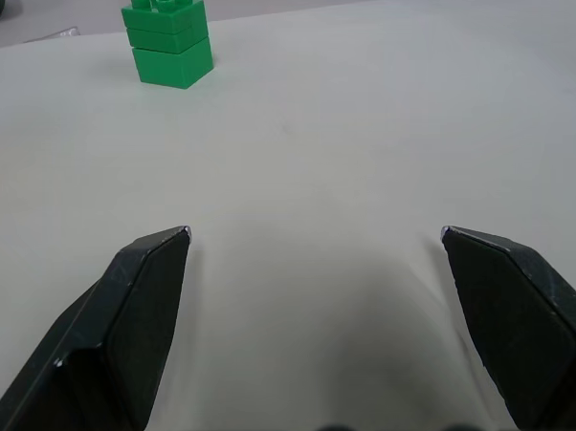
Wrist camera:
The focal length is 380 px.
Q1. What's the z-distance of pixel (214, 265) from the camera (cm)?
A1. 11.4

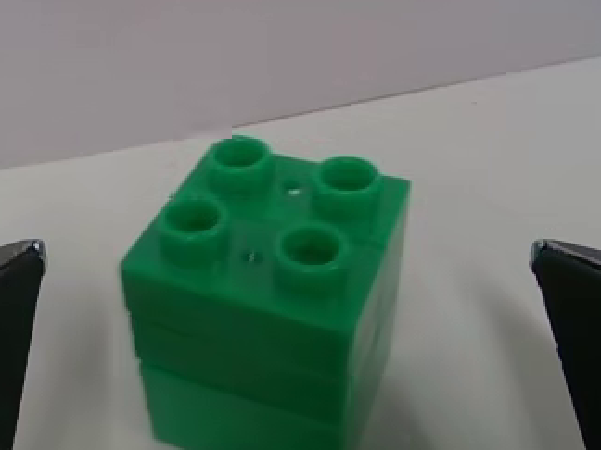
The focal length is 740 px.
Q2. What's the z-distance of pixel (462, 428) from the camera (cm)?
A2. 11.6

